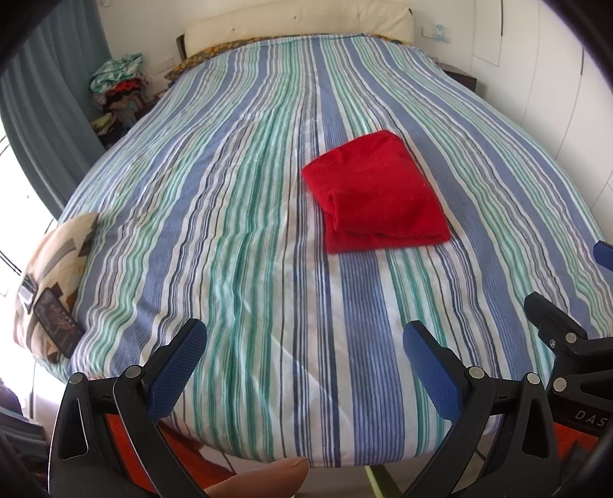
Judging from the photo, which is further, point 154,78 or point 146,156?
point 154,78

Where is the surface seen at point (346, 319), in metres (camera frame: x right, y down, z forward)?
(0.051, 0.076, 0.264)

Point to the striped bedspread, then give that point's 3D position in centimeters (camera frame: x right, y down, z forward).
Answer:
(238,214), at (-10.7, -6.6, 38.3)

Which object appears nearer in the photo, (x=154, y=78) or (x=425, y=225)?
(x=425, y=225)

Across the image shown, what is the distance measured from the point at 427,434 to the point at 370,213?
28.0cm

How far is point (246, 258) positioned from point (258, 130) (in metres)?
0.42

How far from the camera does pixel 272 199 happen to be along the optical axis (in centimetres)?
39.8

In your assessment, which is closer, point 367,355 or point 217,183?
point 367,355

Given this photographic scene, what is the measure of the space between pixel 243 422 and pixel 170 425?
10.2 cm

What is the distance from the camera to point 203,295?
305mm

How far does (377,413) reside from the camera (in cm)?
19.4

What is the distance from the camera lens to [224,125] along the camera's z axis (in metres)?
0.64

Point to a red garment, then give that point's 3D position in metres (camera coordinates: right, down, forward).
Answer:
(377, 193), at (0.108, -0.085, 0.315)

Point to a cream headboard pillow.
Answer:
(299, 23)

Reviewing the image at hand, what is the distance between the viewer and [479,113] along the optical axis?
1.785ft

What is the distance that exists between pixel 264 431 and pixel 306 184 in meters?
0.38

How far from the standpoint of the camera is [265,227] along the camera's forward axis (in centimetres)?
36.3

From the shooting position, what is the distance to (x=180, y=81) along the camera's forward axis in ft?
3.55

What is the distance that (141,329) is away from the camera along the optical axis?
275 millimetres

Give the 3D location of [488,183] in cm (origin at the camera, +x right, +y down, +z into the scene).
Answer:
(39.1, -14.8, 36.5)

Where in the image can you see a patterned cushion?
[53, 268]
